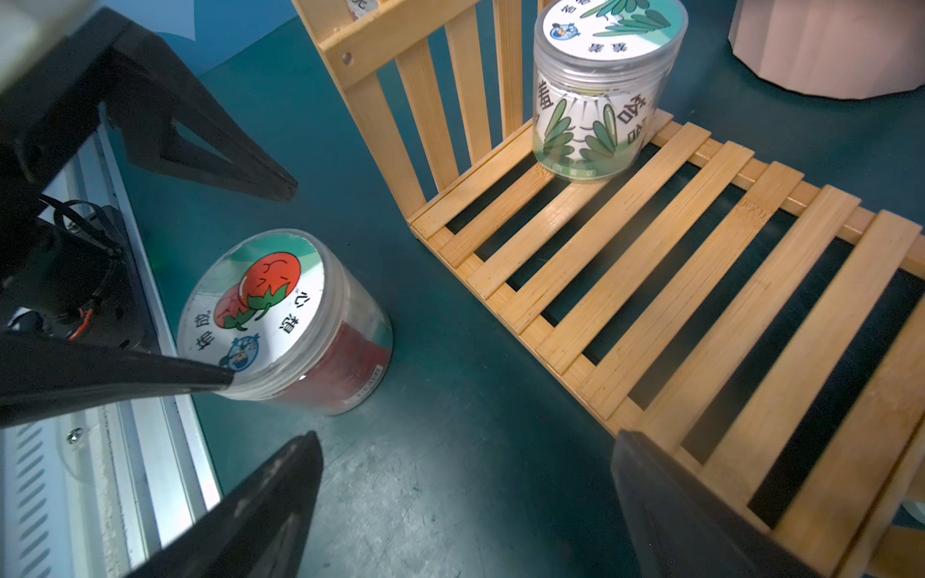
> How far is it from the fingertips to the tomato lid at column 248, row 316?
~11.9 cm.
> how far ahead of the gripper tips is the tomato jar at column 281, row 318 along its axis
~6.0 cm.
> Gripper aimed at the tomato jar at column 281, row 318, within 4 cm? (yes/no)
No.
